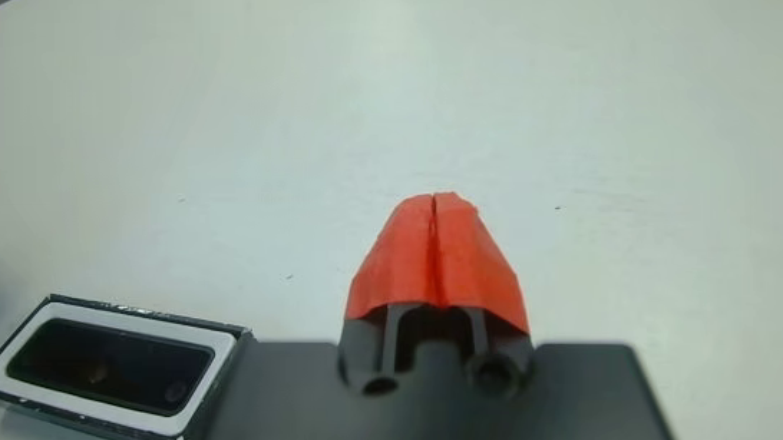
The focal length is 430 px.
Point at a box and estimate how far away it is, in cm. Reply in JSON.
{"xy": [118, 321], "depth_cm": 18.3}
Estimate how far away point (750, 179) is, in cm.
24.6
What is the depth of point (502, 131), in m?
0.298
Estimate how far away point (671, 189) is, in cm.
24.5
